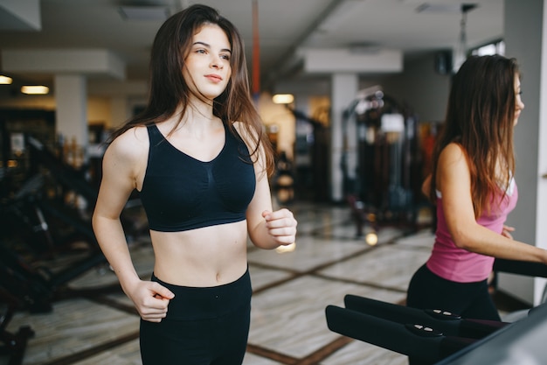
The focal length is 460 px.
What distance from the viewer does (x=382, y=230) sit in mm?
6777

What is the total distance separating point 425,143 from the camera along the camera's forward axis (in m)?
9.10

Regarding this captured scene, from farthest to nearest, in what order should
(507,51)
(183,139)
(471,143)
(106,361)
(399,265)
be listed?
(399,265) → (507,51) → (106,361) → (471,143) → (183,139)

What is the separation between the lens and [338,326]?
1.02m

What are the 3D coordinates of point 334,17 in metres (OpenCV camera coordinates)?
(0.87, -2.36, 6.67)

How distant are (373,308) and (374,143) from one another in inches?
281

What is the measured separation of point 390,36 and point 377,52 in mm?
1164

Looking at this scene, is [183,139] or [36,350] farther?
[36,350]

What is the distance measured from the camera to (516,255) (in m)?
1.36

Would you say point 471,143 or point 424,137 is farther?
point 424,137

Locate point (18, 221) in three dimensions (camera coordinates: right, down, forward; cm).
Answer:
(-255, 39, 464)

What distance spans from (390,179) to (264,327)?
5570 millimetres

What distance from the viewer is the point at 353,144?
10562 mm

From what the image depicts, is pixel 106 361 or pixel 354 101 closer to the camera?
pixel 106 361

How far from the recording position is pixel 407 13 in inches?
272

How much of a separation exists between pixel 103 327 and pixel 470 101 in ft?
9.52

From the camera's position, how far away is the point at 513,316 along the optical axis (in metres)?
1.78

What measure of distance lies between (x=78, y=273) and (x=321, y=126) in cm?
751

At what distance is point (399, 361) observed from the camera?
2.69 m

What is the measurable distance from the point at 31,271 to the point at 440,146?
3.27 metres

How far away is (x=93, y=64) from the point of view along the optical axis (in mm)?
9328

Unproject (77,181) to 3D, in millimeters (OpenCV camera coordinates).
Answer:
(-2023, -9, 4781)

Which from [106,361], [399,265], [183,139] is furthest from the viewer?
[399,265]
